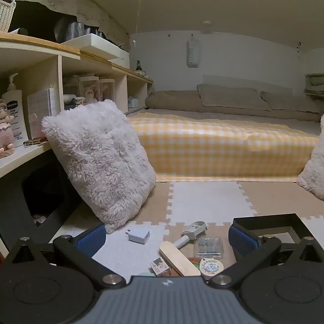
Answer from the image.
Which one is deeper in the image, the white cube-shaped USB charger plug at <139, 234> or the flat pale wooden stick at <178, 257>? the white cube-shaped USB charger plug
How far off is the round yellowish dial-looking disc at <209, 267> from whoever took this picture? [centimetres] roughly 32.9 centimetres
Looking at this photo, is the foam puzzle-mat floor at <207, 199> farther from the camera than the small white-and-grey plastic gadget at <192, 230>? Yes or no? yes
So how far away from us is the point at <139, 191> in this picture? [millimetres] roughly 558 millimetres
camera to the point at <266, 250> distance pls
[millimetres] roughly 71 millimetres
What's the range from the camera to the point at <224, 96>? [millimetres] roughly 1724 millimetres
